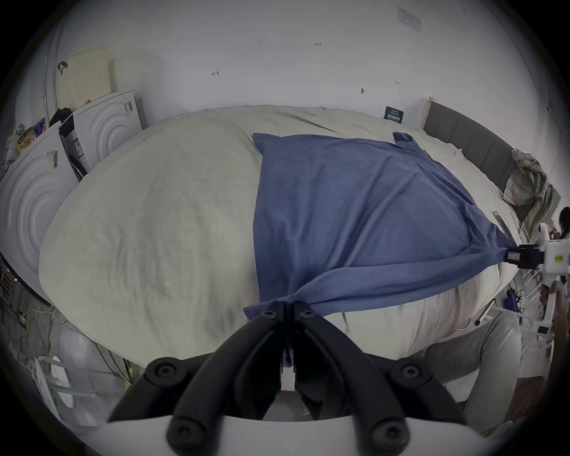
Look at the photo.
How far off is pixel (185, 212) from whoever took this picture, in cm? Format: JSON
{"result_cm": 22.0}
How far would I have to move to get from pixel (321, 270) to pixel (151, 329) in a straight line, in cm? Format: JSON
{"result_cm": 19.8}
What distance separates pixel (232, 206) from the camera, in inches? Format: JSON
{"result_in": 9.0}
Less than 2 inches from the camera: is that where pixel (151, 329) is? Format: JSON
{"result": false}
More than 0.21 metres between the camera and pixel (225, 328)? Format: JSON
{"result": false}
